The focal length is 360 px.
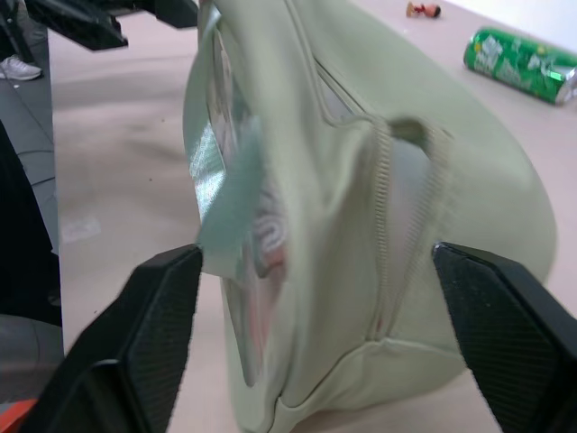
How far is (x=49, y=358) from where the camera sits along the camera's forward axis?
0.44m

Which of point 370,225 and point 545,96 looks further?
point 545,96

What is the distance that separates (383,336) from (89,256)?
8.44 inches

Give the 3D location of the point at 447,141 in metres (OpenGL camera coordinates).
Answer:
(0.046, 0.021, -0.101)

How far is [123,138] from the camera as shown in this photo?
13.57 inches

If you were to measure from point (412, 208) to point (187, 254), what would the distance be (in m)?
0.06

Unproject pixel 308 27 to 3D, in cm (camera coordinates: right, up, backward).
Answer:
(0.8, 6.4, -12.1)

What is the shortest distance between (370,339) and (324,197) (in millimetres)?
54

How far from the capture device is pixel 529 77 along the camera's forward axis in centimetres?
44.2

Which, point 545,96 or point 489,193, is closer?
point 489,193

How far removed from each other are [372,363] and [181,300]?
0.244 feet

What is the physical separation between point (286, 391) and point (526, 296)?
8.3 cm

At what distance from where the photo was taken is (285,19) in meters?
0.12

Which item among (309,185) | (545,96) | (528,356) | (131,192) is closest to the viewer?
(528,356)

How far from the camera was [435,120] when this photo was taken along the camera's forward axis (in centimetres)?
10.9

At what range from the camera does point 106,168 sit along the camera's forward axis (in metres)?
0.31

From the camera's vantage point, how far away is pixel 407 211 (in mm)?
99

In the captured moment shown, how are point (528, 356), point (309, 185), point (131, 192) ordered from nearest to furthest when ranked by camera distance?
point (528, 356) → point (309, 185) → point (131, 192)

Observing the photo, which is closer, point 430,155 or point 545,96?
point 430,155

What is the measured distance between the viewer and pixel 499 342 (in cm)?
7.2

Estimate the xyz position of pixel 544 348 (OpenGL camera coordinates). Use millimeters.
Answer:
(45, -23, -61)

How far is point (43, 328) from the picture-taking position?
45.4 cm

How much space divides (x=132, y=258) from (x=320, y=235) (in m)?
0.20
